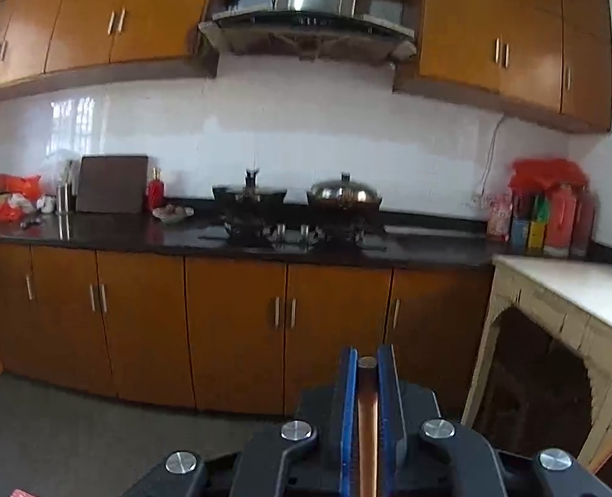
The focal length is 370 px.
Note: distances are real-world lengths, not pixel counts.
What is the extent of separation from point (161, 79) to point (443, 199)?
1.63 metres

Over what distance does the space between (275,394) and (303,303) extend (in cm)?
43.0

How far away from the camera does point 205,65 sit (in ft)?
5.09

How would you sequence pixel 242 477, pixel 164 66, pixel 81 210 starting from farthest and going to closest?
pixel 81 210
pixel 164 66
pixel 242 477

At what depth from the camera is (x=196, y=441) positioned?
132.7 cm

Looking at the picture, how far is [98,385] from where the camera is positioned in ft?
4.75

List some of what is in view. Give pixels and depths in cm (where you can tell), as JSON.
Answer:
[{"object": "brown chopstick", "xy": [368, 476]}, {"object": "kitchen counter", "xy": [176, 236], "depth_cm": 143.2}, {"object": "stove", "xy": [297, 227], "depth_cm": 154.0}]

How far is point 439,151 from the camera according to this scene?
5.990 ft

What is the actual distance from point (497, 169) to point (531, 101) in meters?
0.51

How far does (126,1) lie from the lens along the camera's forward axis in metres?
1.28

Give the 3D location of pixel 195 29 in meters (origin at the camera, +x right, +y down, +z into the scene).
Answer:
(-0.498, -0.906, 1.329)

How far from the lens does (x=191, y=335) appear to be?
1.39 m

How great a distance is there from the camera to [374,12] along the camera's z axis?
166.1cm

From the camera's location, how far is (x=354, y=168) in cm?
184.2

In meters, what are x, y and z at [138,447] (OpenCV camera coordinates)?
(-0.698, 0.763, 1.224)

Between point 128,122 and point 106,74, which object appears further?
point 128,122

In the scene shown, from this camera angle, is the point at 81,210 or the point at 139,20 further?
the point at 81,210

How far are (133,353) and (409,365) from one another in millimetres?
1154
